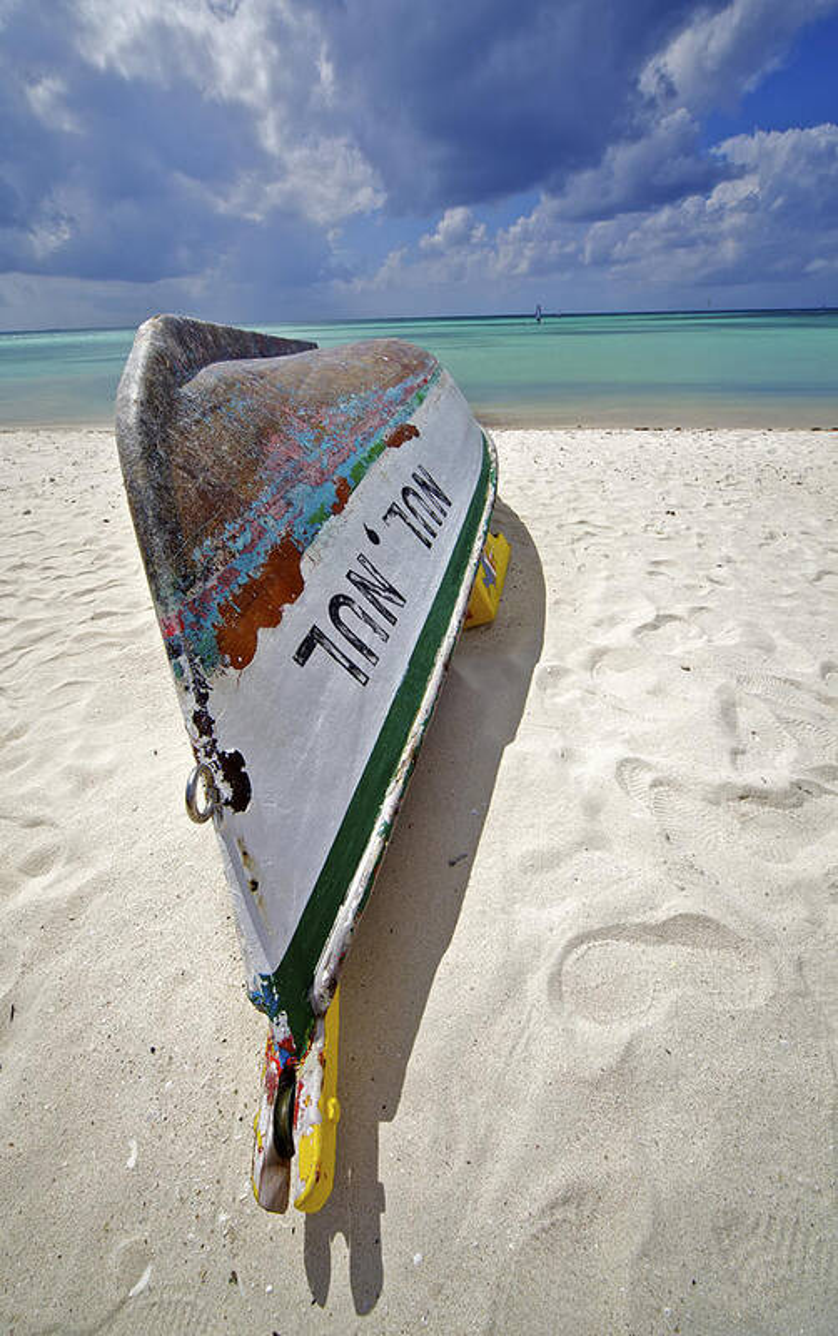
- direct distance the yellow wooden block near (324, 1129)–the overturned boat near (297, 643) (cm): 61.3
- nearest to cam (the overturned boat near (297, 643)|the yellow wooden block near (324, 1129)): yellow wooden block
